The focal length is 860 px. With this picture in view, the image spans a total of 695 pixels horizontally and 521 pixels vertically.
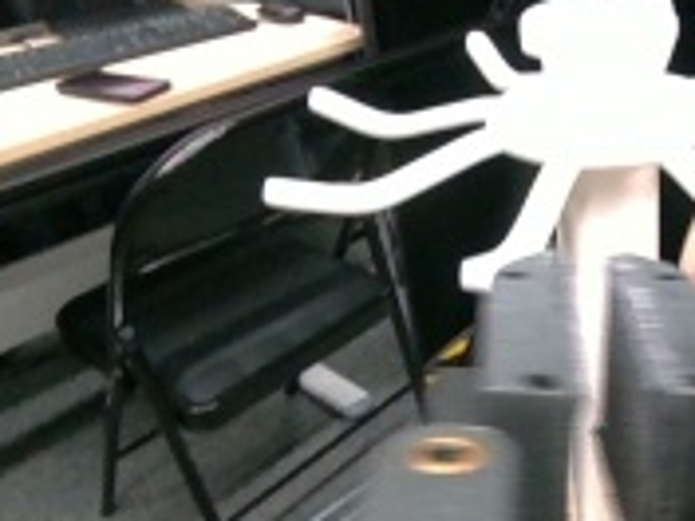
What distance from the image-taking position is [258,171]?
116.9 cm

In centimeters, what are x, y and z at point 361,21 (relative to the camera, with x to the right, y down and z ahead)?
(2.8, -35.2, 132.4)

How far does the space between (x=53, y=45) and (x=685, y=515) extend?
158.3cm

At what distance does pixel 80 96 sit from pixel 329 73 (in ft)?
1.107

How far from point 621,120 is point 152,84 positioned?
120.6 centimetres

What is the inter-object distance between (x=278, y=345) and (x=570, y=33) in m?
1.142

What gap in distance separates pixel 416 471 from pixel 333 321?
1244 millimetres

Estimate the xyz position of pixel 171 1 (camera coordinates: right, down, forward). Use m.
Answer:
(-0.319, -0.489, 1.777)

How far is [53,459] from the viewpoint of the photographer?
71.01 inches

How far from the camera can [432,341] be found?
1.796 metres

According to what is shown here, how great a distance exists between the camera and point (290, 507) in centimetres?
155.9

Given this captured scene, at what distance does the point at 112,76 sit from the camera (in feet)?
4.461

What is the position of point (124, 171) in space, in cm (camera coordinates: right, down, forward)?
(-25.5, -10.3, 110.6)

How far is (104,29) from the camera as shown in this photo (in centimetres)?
161.9

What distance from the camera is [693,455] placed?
77 mm

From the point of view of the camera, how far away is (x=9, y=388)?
2.044m

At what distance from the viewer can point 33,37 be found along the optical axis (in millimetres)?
1605
